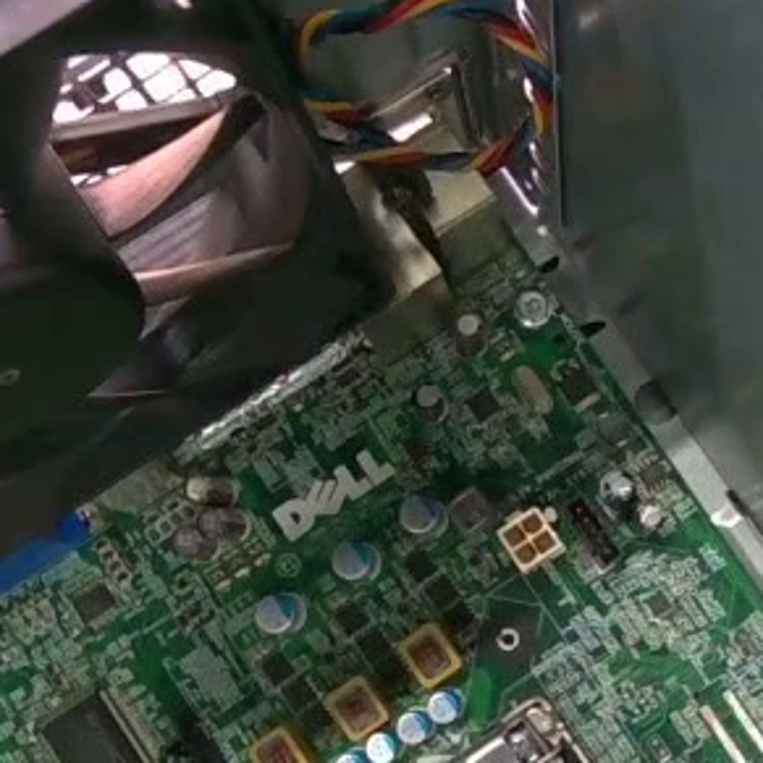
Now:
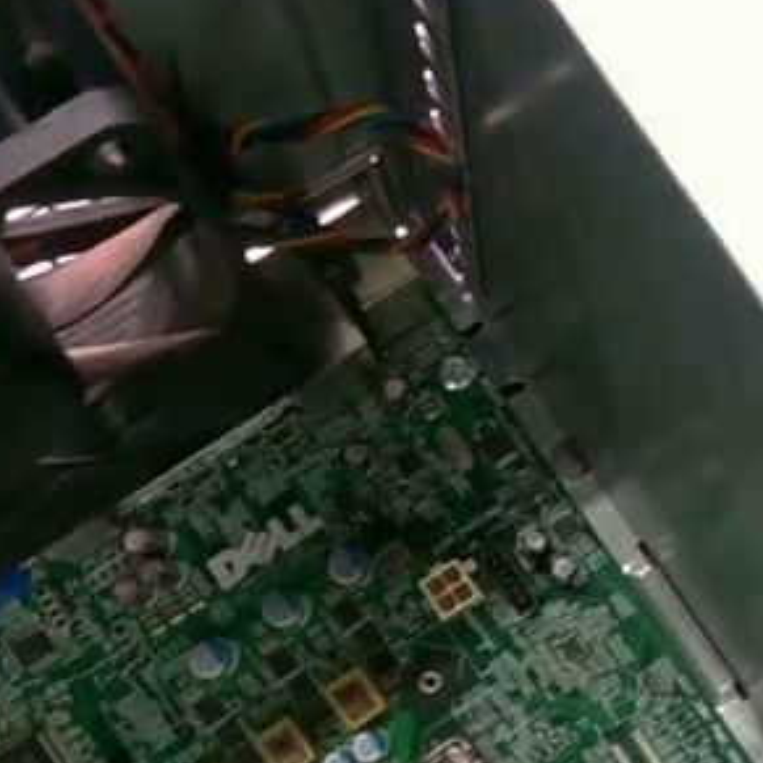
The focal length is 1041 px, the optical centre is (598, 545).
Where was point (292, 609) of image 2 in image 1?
[362, 561]
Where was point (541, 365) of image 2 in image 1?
[625, 300]
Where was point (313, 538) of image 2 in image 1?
[382, 487]
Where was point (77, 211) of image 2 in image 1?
[132, 112]
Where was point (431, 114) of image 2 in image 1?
[518, 3]
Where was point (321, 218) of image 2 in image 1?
[392, 135]
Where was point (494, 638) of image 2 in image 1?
[575, 592]
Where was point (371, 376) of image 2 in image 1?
[443, 311]
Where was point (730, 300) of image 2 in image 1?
out of view
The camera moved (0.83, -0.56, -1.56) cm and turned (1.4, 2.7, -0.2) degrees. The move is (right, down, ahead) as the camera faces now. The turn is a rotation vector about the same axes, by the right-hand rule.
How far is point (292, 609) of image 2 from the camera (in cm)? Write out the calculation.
Match in image 1: (362, 561)
Lens distortion: small
With the camera's turn undone = (362, 561) rotated by (-1.4, -2.7, 0.2) degrees = (310, 586)
Disparity in y = 586 - 609 = -23 px
Pixels from centre = 586 - 545 = 41 px
Depth = (focal length * move down - pixels from centre * move ahead) / disparity = (1041 * (-0.56) - 41 * (-1.56)) / (-23) = (-582.96 - (-63.96)) / (-23) = -519 / (-23) = 22.6 cm
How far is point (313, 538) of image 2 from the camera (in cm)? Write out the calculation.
Match in image 1: (382, 487)
Lens distortion: small
With the camera's turn undone = (382, 487) rotated by (-1.4, -2.7, 0.2) degrees = (331, 511)
Disparity in y = 511 - 538 = -27 px
Pixels from centre = 511 - 545 = -34 px
Depth = (focal length * move down - pixels from centre * move ahead) / disparity = (1041 * (-0.56) - (-34) * (-1.56)) / (-27) = (-582.96 - 53.04) / (-27) = -636 / (-27) = 23.6 cm
